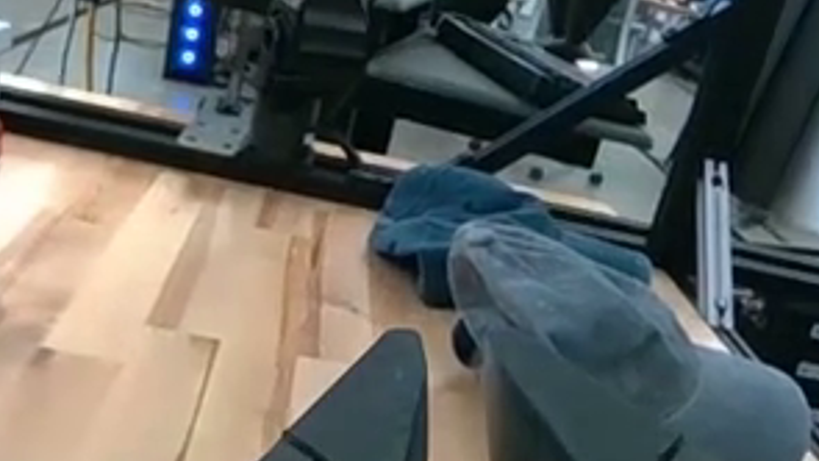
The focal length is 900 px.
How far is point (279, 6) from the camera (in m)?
0.724
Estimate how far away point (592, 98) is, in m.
0.780
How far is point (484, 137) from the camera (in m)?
1.005
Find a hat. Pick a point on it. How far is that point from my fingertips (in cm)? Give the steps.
Where the fingertips would meet: at (457, 361), depth ≈ 11.0 cm
Hat: at (548, 306), depth ≈ 44.8 cm
Forward = object depth − fingertip depth = 44.8 − 11.0 = 33.8 cm
Right of the fingertips ≈ 7.6 cm
Down from the fingertips ≈ 3.2 cm
Straight-line distance = √(forward² + right² + down²) = √(33.8² + 7.6² + 3.2²) = 34.8 cm
